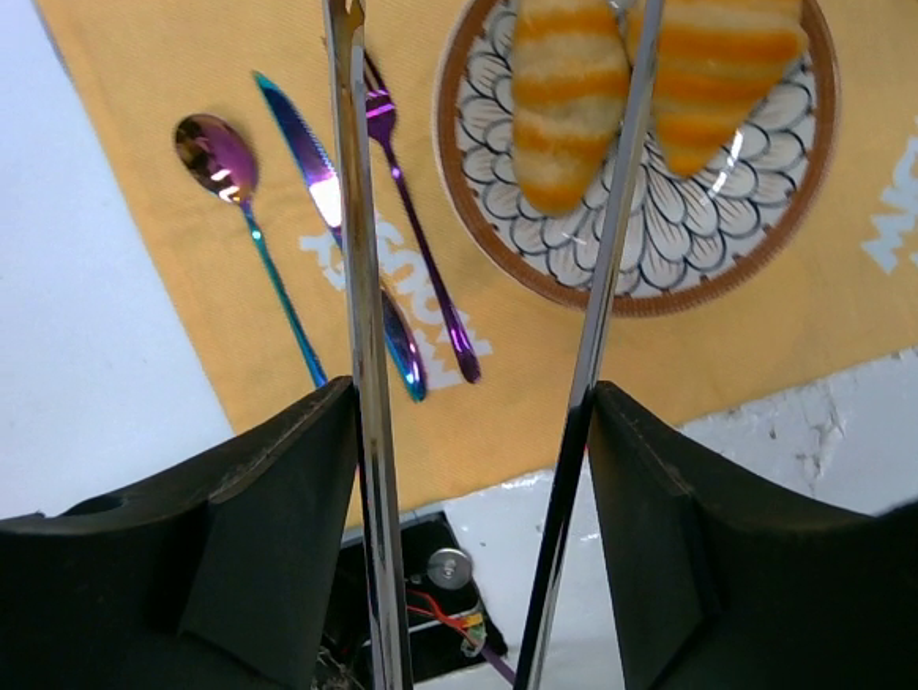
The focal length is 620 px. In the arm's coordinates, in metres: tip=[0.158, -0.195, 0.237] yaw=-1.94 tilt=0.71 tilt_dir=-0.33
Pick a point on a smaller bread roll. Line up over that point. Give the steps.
Smaller bread roll: at (570, 59)
Going straight down, the gripper lands at: (502, 285)
Offset right in the picture ≈ 0.033 m
Offset up in the picture ≈ 0.116 m
Picture right, in the arm's axes = (cos(yaw), sin(yaw)) = (cos(-1.94), sin(-1.94)) = (-0.361, -0.933)
Picture up, in the arm's axes = (-sin(yaw), cos(yaw)) = (0.933, -0.361)
Move = offset right × picture right + offset up × picture up = 0.033 × (-0.361, -0.933) + 0.116 × (0.933, -0.361) = (0.096, -0.073) m
New position = tip + move = (0.158, -0.195) + (0.096, -0.073) = (0.254, -0.268) m
Distance to move = √(0.096² + (-0.073)²) = 0.121 m
Already lined up (within 0.02 m)? 0.121 ≥ 0.02, so no
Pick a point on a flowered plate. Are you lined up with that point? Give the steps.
Flowered plate: at (702, 231)
Going straight down, the gripper lands at: (502, 285)
Offset right in the picture ≈ 0.112 m
Offset up in the picture ≈ 0.034 m
Picture right, in the arm's axes = (cos(yaw), sin(yaw)) = (cos(-1.94), sin(-1.94)) = (-0.361, -0.933)
Picture up, in the arm's axes = (-sin(yaw), cos(yaw)) = (0.933, -0.361)
Move = offset right × picture right + offset up × picture up = 0.112 × (-0.361, -0.933) + 0.034 × (0.933, -0.361) = (-0.009, -0.117) m
New position = tip + move = (0.158, -0.195) + (-0.009, -0.117) = (0.149, -0.312) m
Distance to move = √((-0.009)² + (-0.117)²) = 0.117 m
Lined up (within 0.02 m)? 0.117 ≥ 0.02, so no
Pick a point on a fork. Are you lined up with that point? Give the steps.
Fork: at (380, 109)
Going straight down, the gripper lands at: (502, 285)
Offset right in the picture ≈ -0.070 m
Offset up in the picture ≈ 0.101 m
Picture right, in the arm's axes = (cos(yaw), sin(yaw)) = (cos(-1.94), sin(-1.94)) = (-0.361, -0.933)
Picture up, in the arm's axes = (-sin(yaw), cos(yaw)) = (0.933, -0.361)
Move = offset right × picture right + offset up × picture up = -0.070 × (-0.361, -0.933) + 0.101 × (0.933, -0.361) = (0.120, 0.029) m
New position = tip + move = (0.158, -0.195) + (0.120, 0.029) = (0.278, -0.166) m
Distance to move = √(0.120² + 0.029²) = 0.123 m
Lined up (within 0.02 m)? 0.123 ≥ 0.02, so no
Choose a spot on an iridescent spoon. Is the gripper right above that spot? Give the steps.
Iridescent spoon: at (218, 160)
Going straight down, the gripper lands at: (502, 285)
Offset right in the picture ≈ -0.160 m
Offset up in the picture ≈ 0.073 m
Picture right, in the arm's axes = (cos(yaw), sin(yaw)) = (cos(-1.94), sin(-1.94)) = (-0.361, -0.933)
Picture up, in the arm's axes = (-sin(yaw), cos(yaw)) = (0.933, -0.361)
Move = offset right × picture right + offset up × picture up = -0.160 × (-0.361, -0.933) + 0.073 × (0.933, -0.361) = (0.126, 0.123) m
New position = tip + move = (0.158, -0.195) + (0.126, 0.123) = (0.284, -0.072) m
Distance to move = √(0.126² + 0.123²) = 0.176 m
Lined up (within 0.02 m)? 0.176 ≥ 0.02, so no
